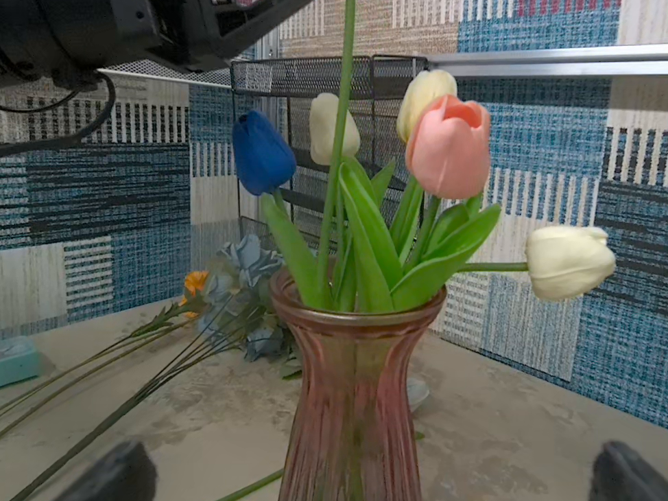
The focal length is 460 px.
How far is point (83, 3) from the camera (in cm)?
18.4
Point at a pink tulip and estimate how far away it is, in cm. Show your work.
Pixel: (449, 139)
Opposite edges: (407, 147), (488, 147)
Apparent size = 488 − 407 = 81 px
Actual size ≈ 3.3 cm
Depth = focal length × actual size ÷ apparent size = 460 × 3.3 ÷ 81 = 18.7 cm
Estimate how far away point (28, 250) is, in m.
0.689
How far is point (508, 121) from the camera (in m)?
0.648
